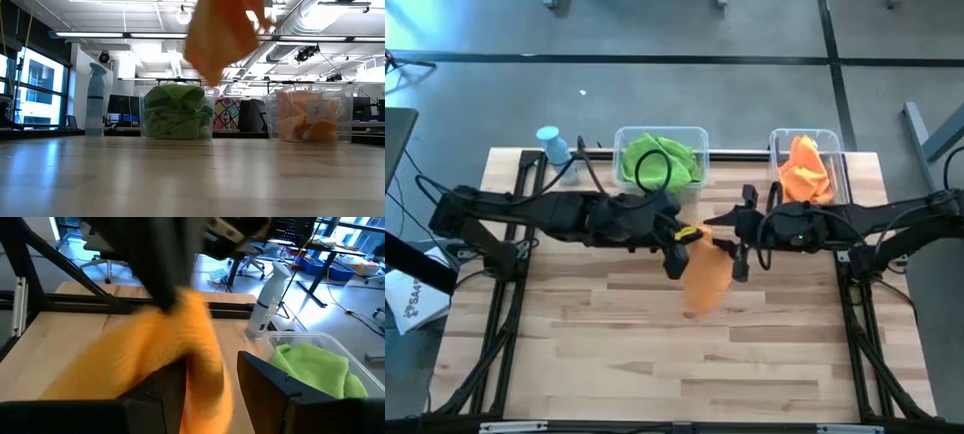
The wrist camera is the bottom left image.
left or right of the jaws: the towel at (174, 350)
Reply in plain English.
To center on the towel at (174, 350), the arm must translate left.
